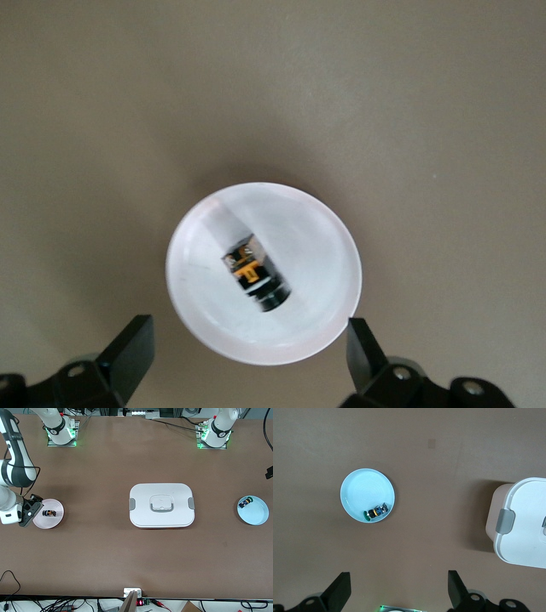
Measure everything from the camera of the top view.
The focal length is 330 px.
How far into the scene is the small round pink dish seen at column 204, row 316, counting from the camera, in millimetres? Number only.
326

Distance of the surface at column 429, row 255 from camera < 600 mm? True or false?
True.

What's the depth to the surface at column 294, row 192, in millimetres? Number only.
294

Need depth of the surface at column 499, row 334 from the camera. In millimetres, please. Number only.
319

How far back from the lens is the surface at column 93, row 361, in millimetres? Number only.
114

